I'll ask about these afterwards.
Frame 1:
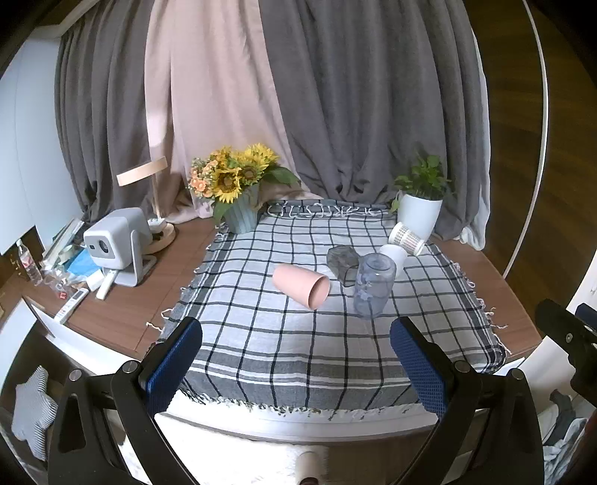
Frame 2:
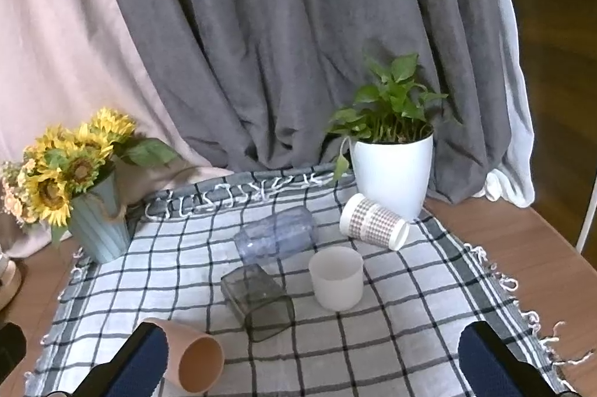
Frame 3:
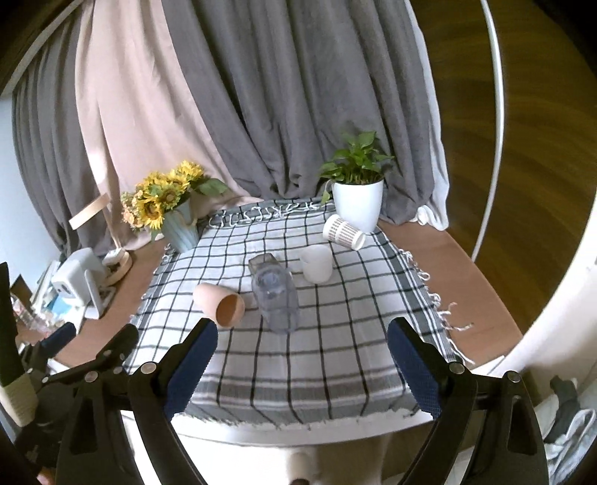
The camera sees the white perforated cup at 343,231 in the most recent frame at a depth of 55.8cm.
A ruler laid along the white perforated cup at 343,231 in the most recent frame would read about 11.2cm.
